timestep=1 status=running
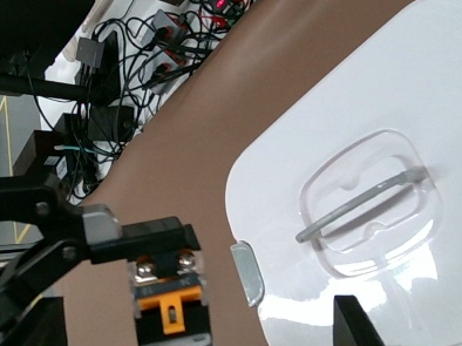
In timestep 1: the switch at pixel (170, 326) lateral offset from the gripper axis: Left 1.4 cm.
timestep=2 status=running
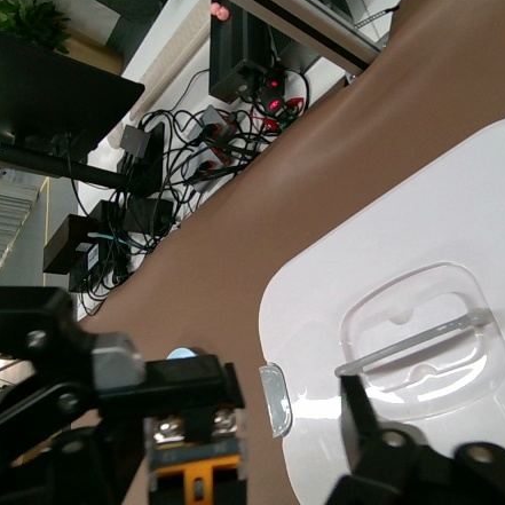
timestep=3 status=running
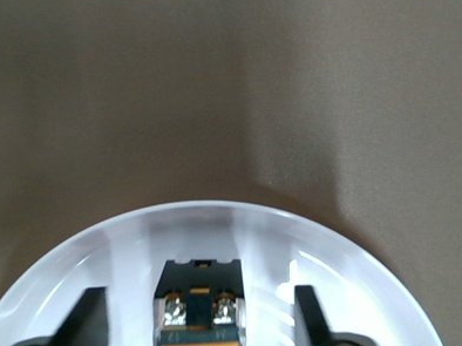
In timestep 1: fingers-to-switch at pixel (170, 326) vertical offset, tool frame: Down 2.2 cm.
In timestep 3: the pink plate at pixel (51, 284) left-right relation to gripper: Left.
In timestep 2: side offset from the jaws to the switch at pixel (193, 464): Left 1.5 cm.
